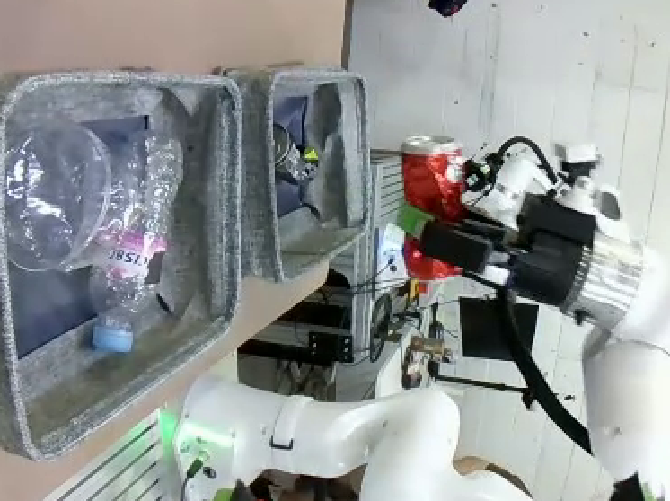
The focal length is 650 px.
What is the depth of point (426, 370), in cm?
270.7
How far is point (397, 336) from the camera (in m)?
2.391
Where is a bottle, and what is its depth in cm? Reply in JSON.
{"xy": [121, 291], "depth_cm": 46.3}
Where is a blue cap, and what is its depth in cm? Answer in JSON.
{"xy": [108, 338], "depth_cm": 46.6}
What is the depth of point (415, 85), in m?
3.415
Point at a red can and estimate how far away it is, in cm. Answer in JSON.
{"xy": [431, 158], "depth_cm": 52.6}
